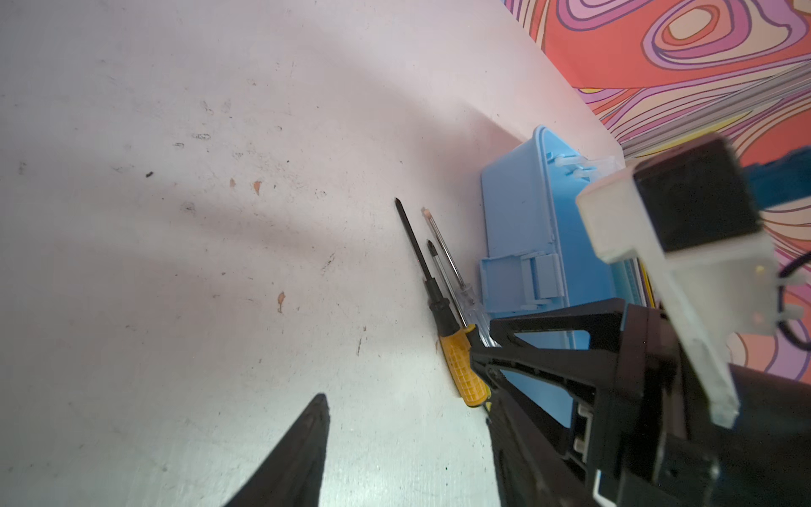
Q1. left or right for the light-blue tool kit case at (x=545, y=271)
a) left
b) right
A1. b

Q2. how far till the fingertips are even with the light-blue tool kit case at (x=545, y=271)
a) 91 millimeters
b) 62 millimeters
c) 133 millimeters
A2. c

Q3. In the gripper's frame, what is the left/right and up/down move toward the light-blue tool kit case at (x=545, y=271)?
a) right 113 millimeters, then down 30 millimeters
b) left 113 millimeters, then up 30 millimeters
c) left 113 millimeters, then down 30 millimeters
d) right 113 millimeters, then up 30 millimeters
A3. a

